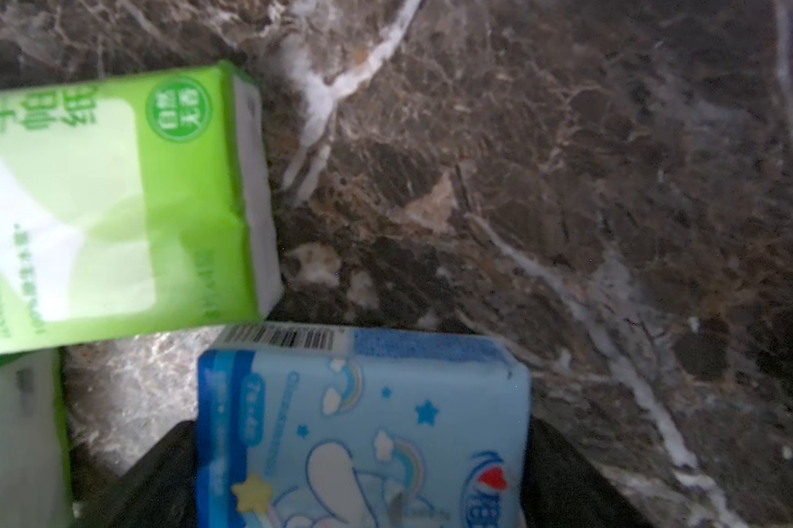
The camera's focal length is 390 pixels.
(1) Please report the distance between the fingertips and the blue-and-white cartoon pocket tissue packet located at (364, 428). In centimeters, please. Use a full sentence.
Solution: The blue-and-white cartoon pocket tissue packet located at (364, 428) lies roughly 2cm from the fingertips.
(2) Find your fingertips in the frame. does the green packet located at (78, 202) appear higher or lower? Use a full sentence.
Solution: The green packet located at (78, 202) is higher in the frame.
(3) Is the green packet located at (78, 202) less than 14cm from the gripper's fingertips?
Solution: yes
